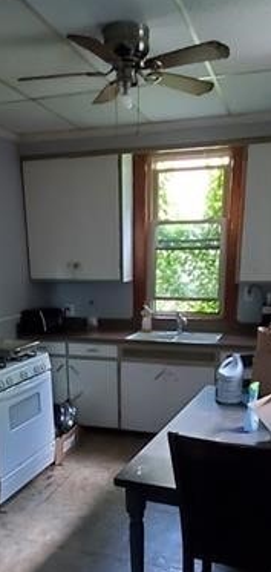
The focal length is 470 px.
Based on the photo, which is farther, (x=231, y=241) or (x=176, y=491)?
(x=231, y=241)

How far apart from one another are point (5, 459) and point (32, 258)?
2091mm

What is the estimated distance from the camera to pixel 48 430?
3238 mm

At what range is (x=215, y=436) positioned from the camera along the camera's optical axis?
5.88 feet

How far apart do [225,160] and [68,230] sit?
4.62 ft

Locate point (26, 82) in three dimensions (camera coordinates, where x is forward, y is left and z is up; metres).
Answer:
(3.12, 0.64, 1.12)

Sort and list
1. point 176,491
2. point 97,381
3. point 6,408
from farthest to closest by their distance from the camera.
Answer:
point 97,381 > point 6,408 > point 176,491

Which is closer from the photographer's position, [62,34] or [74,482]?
[62,34]

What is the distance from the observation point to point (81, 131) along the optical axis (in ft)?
13.9

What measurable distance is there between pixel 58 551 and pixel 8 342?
160 centimetres

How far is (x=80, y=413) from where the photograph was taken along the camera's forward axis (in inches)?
155

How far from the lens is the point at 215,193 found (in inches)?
165

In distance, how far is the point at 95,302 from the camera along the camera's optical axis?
4.52 metres

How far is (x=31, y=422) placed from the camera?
303 cm

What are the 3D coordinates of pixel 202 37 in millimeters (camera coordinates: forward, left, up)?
(2639, -319, 1127)

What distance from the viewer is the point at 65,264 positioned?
4.29 metres

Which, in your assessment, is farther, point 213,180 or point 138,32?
point 213,180

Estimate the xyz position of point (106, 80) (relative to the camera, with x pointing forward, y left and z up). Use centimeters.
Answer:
(311, 17, 112)

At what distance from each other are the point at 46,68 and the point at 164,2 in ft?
2.92

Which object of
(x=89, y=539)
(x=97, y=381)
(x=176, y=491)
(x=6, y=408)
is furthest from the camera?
(x=97, y=381)

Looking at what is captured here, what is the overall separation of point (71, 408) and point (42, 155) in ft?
7.05

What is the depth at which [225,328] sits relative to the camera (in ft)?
13.5

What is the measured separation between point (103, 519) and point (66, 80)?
8.42 feet
